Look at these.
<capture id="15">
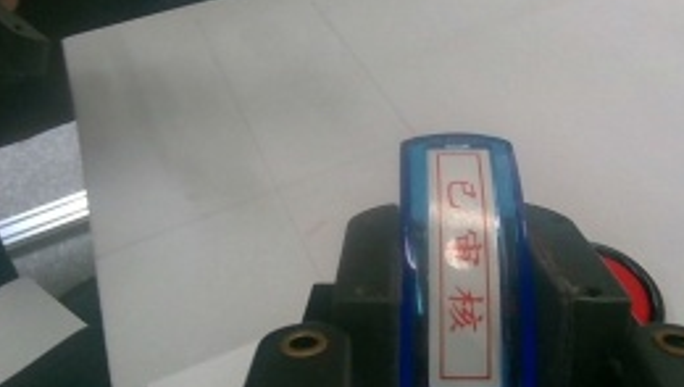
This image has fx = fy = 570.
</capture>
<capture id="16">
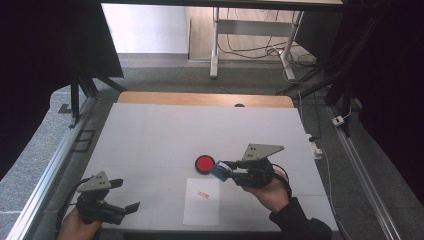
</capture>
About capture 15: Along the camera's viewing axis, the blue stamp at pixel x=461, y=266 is 8 cm out.
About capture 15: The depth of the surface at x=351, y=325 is 7 cm.
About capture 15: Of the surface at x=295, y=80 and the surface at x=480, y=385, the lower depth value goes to the surface at x=480, y=385.
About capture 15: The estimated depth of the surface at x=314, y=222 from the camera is 32 cm.
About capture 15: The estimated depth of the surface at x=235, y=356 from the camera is 27 cm.
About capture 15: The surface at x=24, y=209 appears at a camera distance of 138 cm.
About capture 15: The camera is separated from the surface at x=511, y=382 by 8 cm.
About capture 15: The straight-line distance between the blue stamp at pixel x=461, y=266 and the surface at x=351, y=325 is 2 cm.
